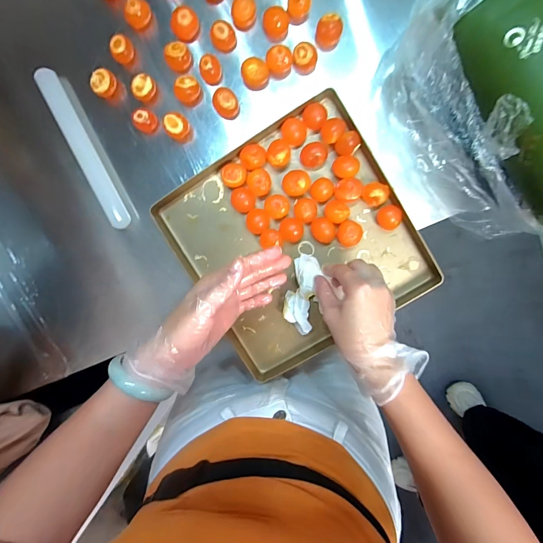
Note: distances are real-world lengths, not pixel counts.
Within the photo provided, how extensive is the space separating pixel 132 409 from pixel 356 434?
0.282 m

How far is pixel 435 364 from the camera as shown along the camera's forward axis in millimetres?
1350

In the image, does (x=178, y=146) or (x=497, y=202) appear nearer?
(x=497, y=202)

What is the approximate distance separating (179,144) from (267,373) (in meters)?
0.337

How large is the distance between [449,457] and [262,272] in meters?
0.236

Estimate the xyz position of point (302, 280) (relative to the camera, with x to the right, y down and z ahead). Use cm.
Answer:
(4.0, 1.2, 42.6)

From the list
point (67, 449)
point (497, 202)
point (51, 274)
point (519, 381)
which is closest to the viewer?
point (67, 449)

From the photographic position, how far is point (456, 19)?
0.306m

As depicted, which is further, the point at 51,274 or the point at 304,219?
the point at 51,274

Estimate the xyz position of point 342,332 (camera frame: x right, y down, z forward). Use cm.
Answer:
(7.2, 6.2, 33.4)

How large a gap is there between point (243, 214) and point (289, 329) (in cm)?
17.1

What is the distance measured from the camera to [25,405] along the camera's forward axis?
52.6 centimetres

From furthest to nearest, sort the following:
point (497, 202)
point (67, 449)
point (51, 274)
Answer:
point (51, 274)
point (497, 202)
point (67, 449)

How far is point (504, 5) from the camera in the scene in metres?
0.293

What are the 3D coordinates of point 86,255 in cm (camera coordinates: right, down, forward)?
(-49.2, -4.4, 87.7)

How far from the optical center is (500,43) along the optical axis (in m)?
0.296

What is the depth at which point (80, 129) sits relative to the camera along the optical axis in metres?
0.444

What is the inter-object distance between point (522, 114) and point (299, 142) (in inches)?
9.08

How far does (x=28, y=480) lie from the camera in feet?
0.905

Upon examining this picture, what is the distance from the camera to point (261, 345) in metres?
0.469

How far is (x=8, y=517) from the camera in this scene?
265 mm

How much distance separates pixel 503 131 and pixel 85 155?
487mm

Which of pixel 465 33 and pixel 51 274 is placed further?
pixel 51 274
